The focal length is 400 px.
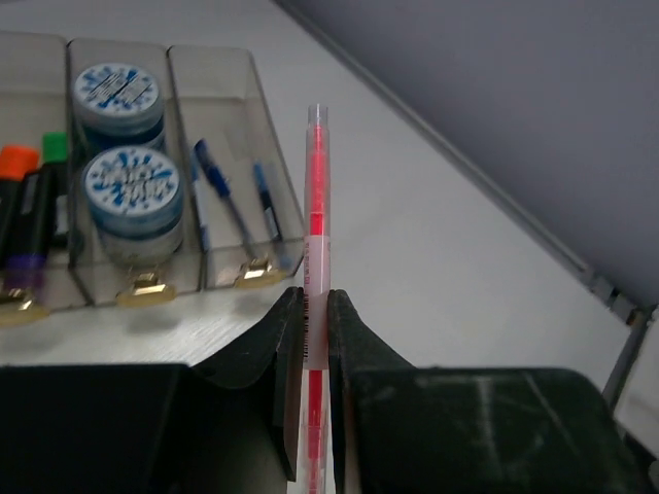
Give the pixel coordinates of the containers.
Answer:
(269, 114)

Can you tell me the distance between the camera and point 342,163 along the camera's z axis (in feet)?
1.457

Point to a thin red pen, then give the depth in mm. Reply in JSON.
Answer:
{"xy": [318, 196], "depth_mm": 151}

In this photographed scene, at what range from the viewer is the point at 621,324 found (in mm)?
447

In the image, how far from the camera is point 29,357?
0.890 ft

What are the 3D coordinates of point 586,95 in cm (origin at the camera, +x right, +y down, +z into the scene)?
(26.8, -16.6, 42.0)

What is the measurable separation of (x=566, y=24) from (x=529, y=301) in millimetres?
283

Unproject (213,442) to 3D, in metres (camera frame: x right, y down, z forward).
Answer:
(-0.013, 0.021, 0.044)

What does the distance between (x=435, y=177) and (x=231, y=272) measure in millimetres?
279

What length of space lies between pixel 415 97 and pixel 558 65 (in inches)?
7.27

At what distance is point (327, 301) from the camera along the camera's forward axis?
0.452 feet

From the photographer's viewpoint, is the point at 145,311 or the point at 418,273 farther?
the point at 418,273

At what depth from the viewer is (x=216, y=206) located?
1.210ft

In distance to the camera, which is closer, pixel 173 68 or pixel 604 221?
pixel 173 68

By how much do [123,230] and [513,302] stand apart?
36.6cm

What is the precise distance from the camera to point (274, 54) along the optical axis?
505mm

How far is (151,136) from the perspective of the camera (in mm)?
332

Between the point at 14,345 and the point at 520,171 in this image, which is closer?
the point at 14,345

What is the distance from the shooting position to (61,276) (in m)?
0.250
